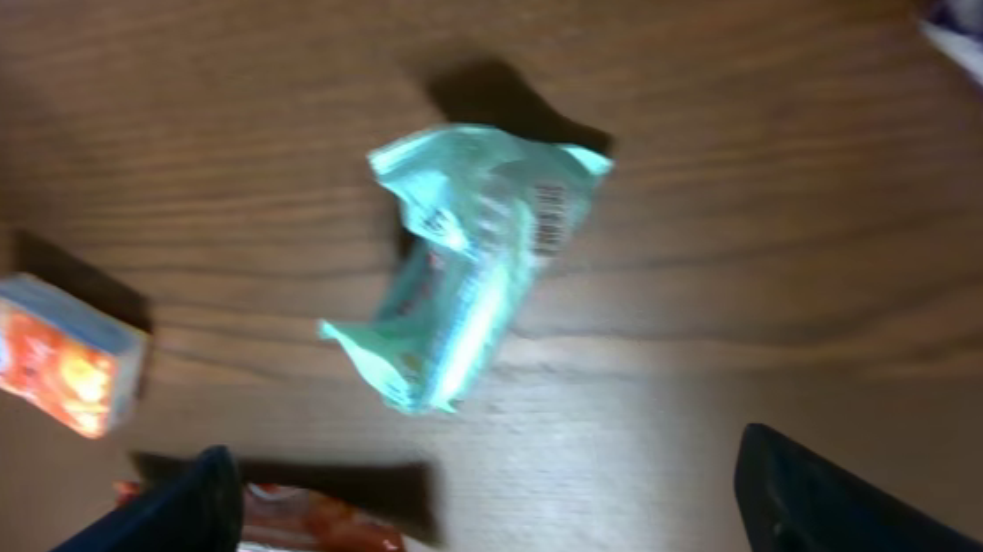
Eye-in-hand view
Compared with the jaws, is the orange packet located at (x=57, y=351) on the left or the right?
left
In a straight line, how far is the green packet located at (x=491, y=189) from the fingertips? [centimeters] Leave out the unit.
10.4
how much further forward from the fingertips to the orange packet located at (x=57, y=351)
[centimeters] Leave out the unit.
14.4
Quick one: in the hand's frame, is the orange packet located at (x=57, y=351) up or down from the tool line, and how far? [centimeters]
6.5 down
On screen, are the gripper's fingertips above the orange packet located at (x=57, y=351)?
no
